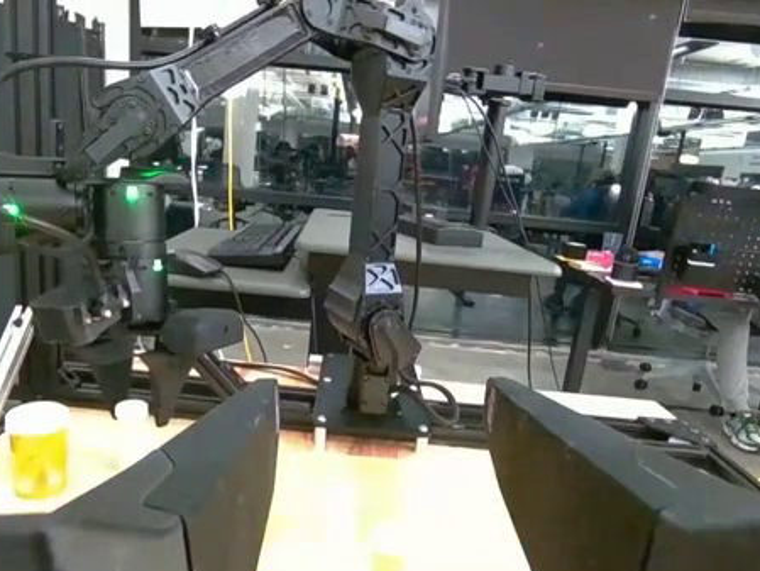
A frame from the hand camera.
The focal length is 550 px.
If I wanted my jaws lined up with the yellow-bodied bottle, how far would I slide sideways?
About 24.5 centimetres left, I think.
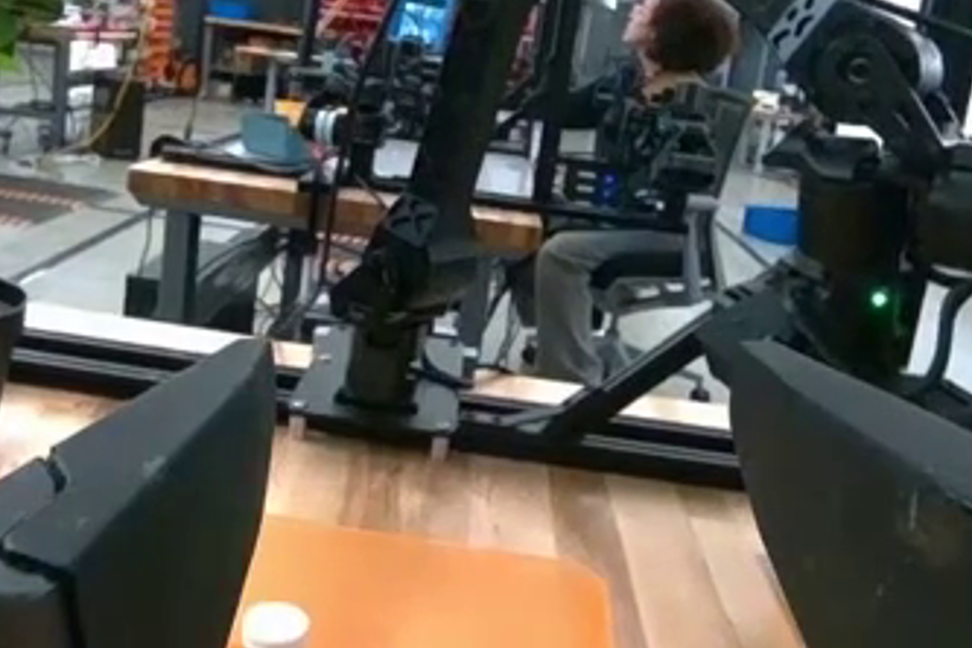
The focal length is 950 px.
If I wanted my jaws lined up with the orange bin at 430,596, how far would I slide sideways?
About 1.4 centimetres left, I think.
